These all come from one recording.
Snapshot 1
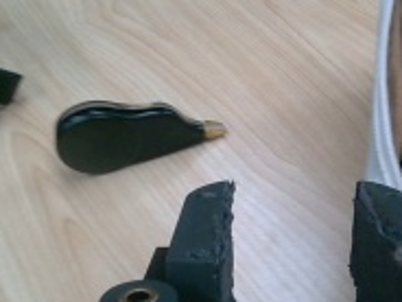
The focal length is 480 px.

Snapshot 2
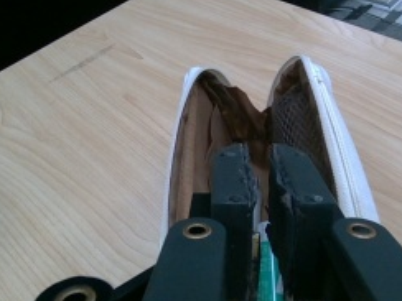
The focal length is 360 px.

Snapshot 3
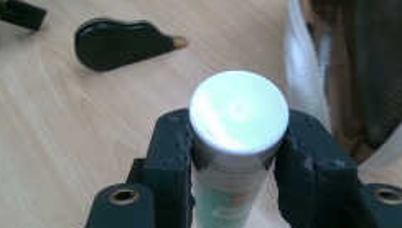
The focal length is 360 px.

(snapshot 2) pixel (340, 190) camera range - 5.7 in
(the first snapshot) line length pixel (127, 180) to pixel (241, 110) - 3.5 in
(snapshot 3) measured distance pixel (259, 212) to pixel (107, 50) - 7.3 in
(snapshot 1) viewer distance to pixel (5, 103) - 14.0 in
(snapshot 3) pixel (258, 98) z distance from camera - 3.7 in
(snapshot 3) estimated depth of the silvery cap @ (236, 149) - 3.4 in
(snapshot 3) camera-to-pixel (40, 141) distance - 11.3 in
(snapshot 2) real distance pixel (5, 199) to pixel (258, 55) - 11.3 in
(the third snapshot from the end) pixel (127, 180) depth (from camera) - 11.8 in
